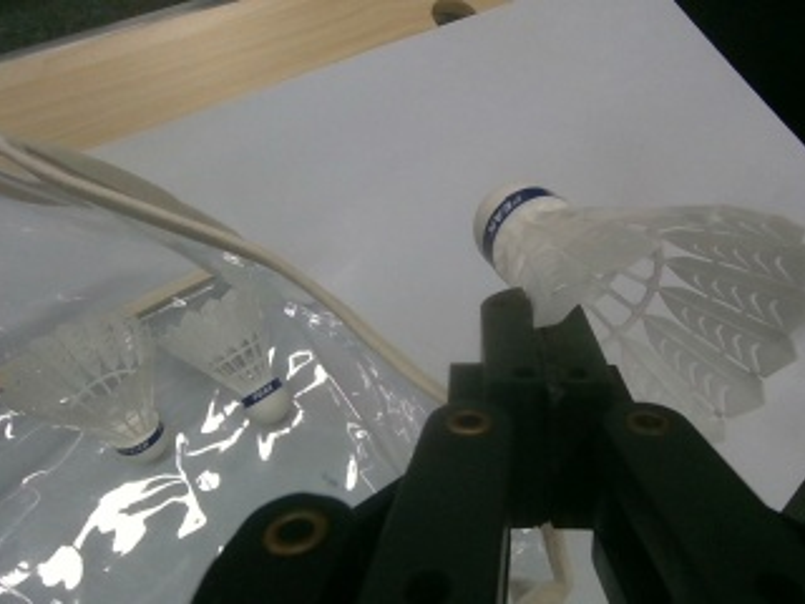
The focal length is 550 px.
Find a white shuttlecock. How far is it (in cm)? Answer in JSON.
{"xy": [79, 383], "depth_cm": 26.3}
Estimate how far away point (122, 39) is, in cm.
41.6
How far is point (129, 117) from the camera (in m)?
0.394
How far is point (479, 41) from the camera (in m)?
0.500
